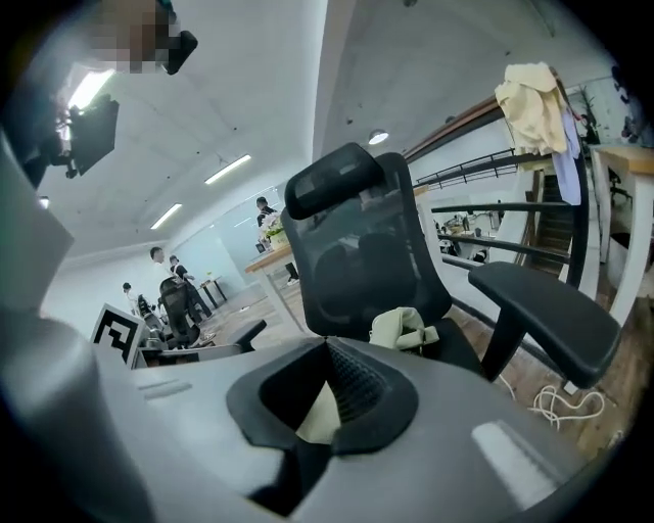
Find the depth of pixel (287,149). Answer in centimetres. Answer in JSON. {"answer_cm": 366.5}
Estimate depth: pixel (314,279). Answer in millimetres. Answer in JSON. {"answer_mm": 529}
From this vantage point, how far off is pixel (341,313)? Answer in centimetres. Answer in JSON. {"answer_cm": 48.9}
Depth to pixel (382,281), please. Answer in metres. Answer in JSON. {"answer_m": 0.433}
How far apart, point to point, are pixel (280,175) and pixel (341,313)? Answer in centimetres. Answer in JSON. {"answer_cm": 461.9}
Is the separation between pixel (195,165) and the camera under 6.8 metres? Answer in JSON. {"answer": true}
